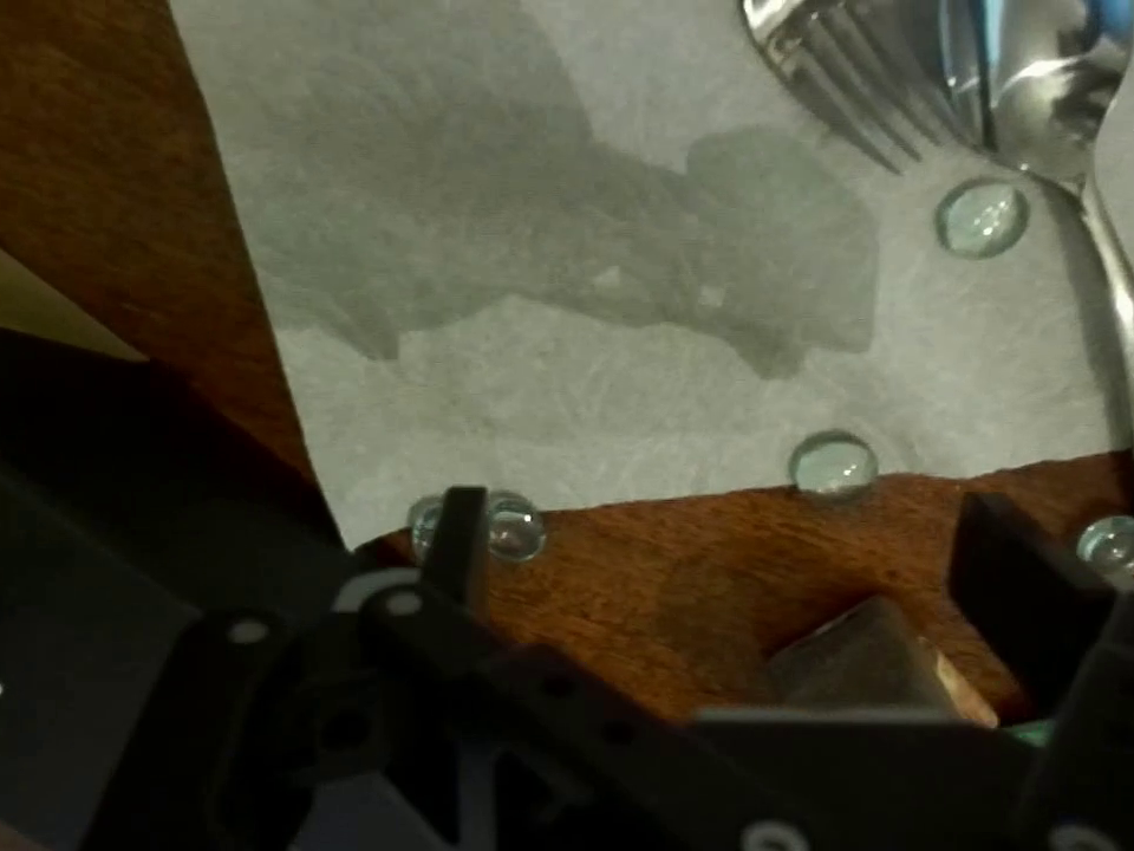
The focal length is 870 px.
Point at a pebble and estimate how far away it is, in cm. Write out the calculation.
Pixel: (982, 222)
Endpoints: (934, 219), (1028, 219)
Apparent size = 1028 - 934 = 94 px
Real size ≈ 2.1 cm
Distance = focal length * real size / apparent size = 870 * 2.1 / 94 = 19.4 cm
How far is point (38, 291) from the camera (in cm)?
22.2
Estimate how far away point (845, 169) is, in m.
0.200
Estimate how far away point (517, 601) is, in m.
0.254
